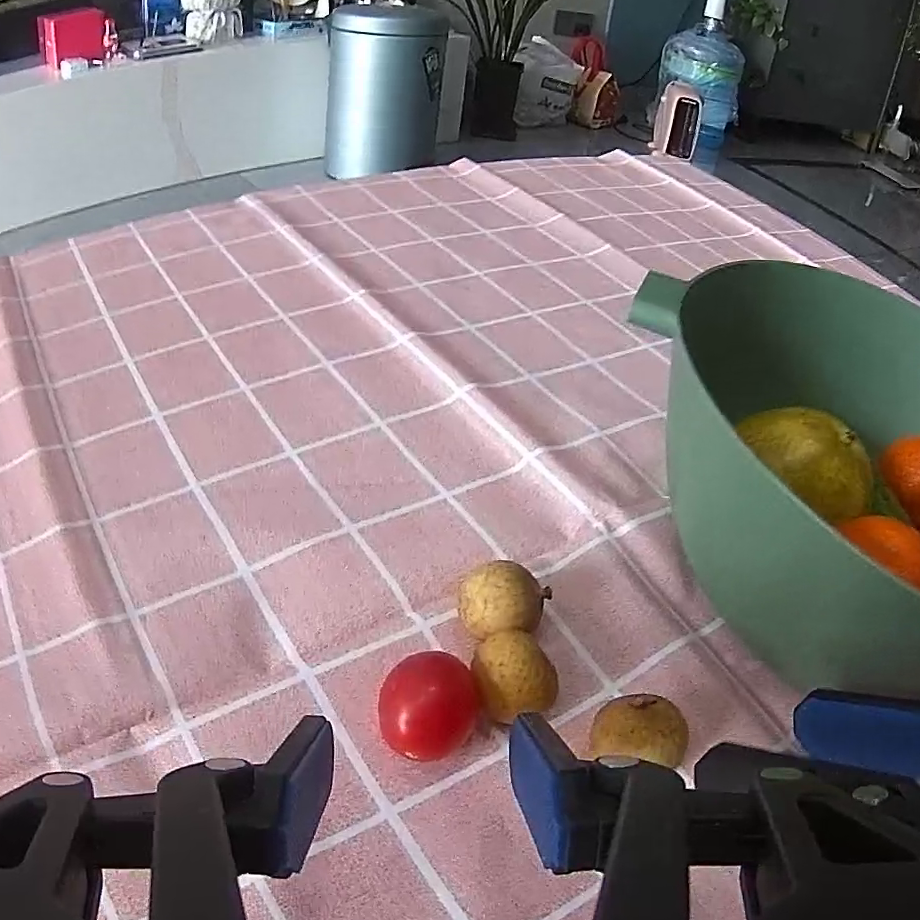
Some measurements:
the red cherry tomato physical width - 27 millimeters.
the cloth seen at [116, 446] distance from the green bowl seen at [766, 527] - 231 millimeters.
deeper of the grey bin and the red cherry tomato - The grey bin.
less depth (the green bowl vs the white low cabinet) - The green bowl.
